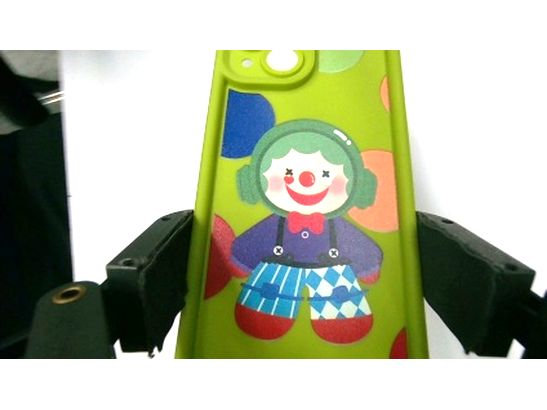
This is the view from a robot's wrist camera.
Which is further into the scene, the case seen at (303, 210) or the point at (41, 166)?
The point at (41, 166).
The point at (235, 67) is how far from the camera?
Around 3.9 inches.
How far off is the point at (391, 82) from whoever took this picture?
Around 3.7 inches.
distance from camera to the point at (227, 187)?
Around 3.5 inches.
